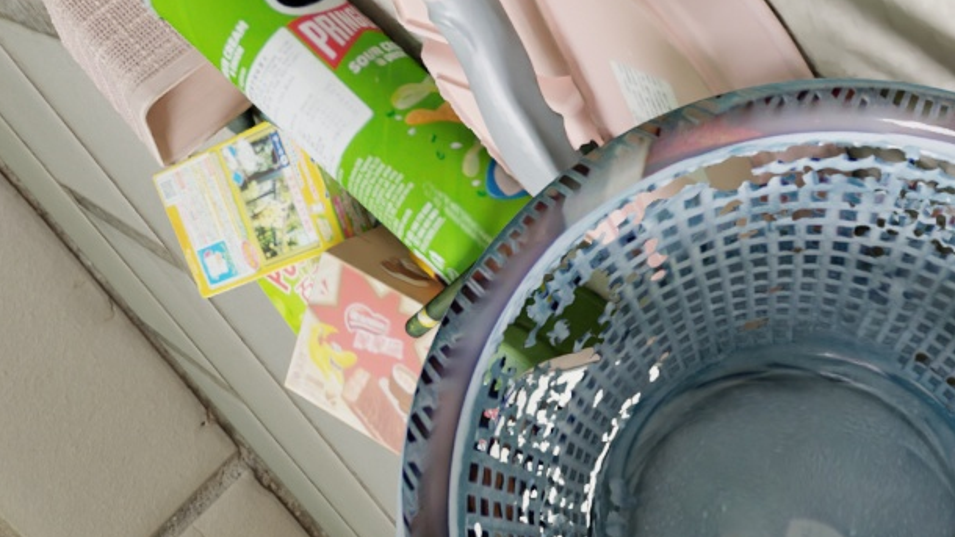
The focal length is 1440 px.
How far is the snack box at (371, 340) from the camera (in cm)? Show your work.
Opposite edges: (387, 232), (335, 417)
Real size across the view: about 11.2 cm
Size in pixels = sqrt((387 - 335)^2 + (417 - 232)^2) = 192 px
Depth = focal length * real size / size in pixels = 1440 * 11.2 / 192 = 84.0 cm
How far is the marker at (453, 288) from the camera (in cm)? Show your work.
Opposite edges: (412, 324), (483, 253)
Real size across the view: about 5.3 cm
Size in pixels = sqrt((483 - 412)^2 + (324 - 253)^2) = 100 px
Depth = focal length * real size / size in pixels = 1440 * 5.3 / 100 = 76.3 cm
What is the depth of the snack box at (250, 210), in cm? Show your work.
Opposite edges: (188, 270), (352, 199)
Real size across the view: about 11.1 cm
Size in pixels = sqrt((352 - 188)^2 + (270 - 199)^2) = 179 px
Depth = focal length * real size / size in pixels = 1440 * 11.1 / 179 = 89.3 cm
